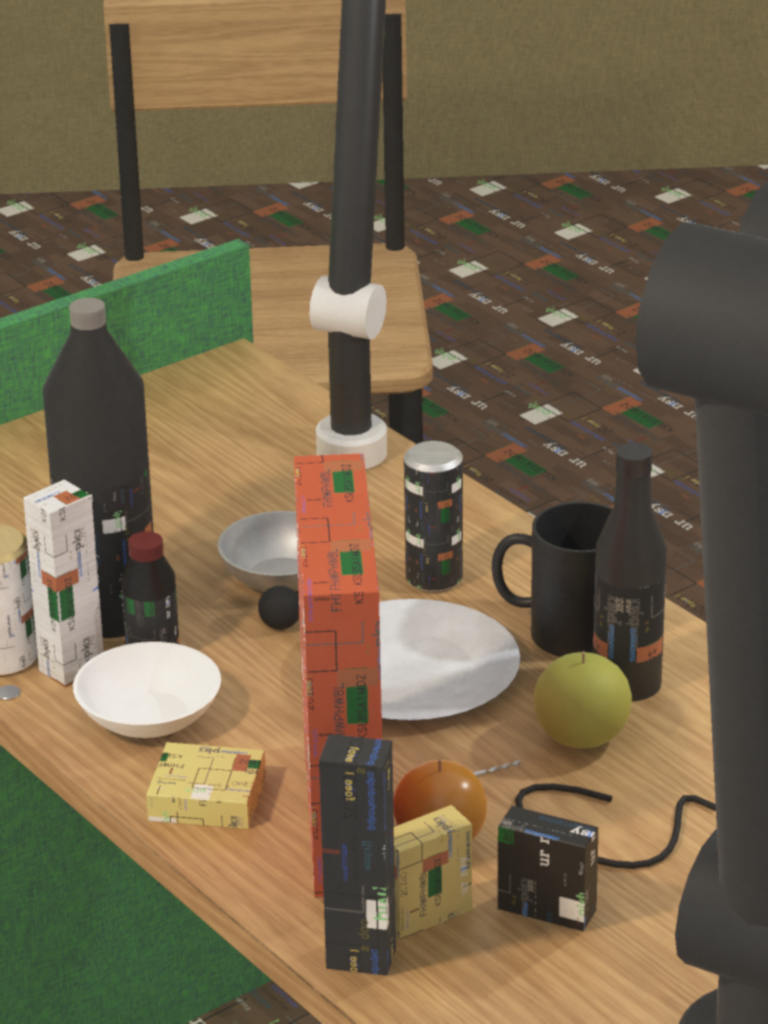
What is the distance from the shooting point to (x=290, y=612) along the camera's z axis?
2.616 meters

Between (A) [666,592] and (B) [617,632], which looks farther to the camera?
(A) [666,592]

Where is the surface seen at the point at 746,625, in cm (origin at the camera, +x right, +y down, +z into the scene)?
(22.5, 7.1, 182.5)

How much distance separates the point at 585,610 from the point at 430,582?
177 millimetres

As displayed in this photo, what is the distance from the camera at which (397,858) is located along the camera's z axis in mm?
2219

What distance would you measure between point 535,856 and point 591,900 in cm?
6.0

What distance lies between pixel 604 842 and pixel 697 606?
1953 mm

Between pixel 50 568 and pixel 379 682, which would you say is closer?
pixel 379 682

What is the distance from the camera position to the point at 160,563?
254.6 centimetres

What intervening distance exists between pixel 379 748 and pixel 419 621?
0.495 m

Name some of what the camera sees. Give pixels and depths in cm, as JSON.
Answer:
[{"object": "coin", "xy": [9, 692], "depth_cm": 255.5}]

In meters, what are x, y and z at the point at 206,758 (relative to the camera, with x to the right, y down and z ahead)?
(-0.146, 0.203, 2.422)

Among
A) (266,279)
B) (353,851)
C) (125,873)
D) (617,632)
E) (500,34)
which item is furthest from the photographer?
(500,34)

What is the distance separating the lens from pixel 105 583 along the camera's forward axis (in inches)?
102.37

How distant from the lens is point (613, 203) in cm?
549.6

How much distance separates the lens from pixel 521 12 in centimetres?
545.0

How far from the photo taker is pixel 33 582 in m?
2.536

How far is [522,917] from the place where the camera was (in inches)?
89.72
